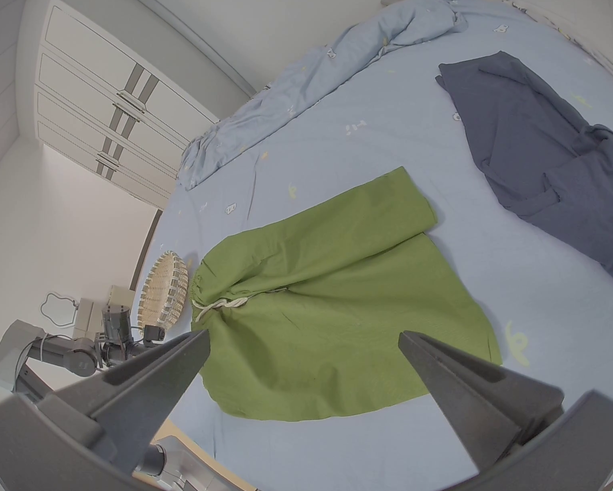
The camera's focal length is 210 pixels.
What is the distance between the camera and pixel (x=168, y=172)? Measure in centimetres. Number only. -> 158.2
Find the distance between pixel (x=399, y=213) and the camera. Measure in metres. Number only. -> 0.261
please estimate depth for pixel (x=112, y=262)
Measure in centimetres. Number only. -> 252.6
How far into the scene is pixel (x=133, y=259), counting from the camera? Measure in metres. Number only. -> 2.859
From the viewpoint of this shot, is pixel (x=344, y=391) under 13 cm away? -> no
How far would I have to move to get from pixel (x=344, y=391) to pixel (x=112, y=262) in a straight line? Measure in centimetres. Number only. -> 385.7
